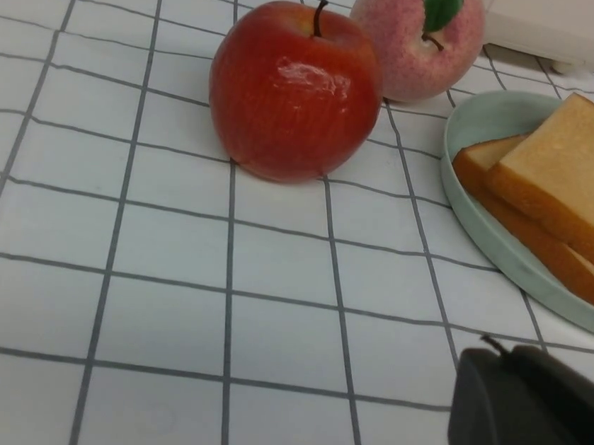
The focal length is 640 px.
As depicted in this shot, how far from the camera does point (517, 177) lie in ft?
1.04

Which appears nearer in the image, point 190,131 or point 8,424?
point 8,424

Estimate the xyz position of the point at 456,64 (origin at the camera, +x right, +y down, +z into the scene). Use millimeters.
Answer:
(86, -86, 358)

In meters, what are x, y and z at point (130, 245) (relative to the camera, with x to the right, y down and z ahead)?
(-0.067, 0.009, 0.253)

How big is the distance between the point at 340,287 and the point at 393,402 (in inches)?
2.19

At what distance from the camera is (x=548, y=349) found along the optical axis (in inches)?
11.44

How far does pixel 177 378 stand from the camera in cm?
21.8

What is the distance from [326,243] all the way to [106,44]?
16.0 cm

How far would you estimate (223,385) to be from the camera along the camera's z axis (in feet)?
0.73

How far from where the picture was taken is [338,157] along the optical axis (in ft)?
0.92

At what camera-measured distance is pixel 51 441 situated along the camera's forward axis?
0.19 m

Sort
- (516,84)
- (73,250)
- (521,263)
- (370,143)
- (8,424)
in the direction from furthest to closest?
(516,84) → (370,143) → (521,263) → (73,250) → (8,424)

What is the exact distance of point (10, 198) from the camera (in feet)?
0.81

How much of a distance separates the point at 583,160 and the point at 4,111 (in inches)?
11.15

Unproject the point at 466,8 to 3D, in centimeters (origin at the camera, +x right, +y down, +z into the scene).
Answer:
(9.0, -11.4, 35.0)

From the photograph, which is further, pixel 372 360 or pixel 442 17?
pixel 442 17

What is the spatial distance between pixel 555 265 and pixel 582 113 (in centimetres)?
10.0

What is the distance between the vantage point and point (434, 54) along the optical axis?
0.35 m

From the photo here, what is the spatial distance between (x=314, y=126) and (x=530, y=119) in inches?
7.85

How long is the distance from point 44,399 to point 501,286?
0.21 m

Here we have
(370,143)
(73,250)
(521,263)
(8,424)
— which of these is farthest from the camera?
(370,143)

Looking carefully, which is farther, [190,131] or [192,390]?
[190,131]

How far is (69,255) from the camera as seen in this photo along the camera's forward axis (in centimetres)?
23.8
